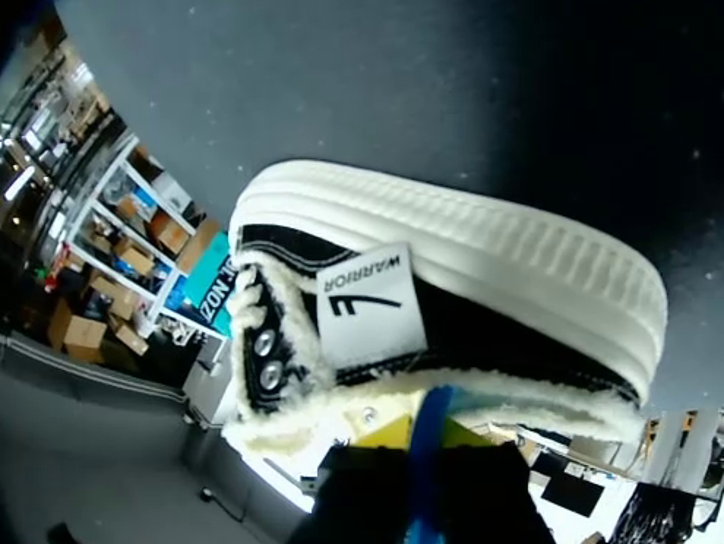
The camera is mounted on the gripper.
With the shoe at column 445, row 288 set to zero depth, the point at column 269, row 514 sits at 107.4 inches.
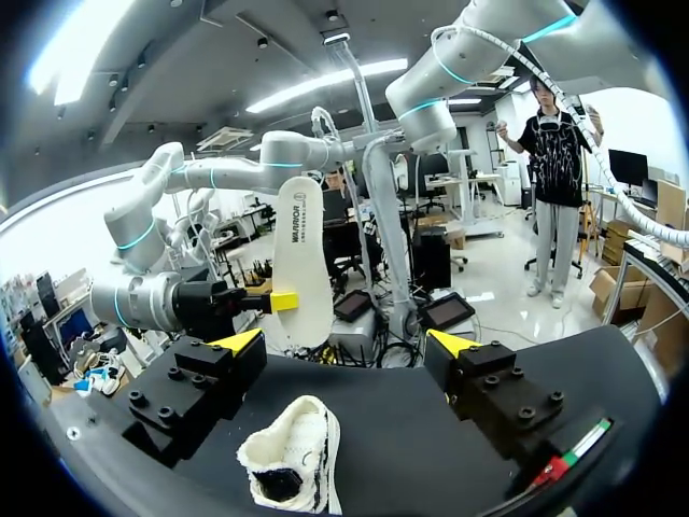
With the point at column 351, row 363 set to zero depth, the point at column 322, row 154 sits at -17.4 inches.
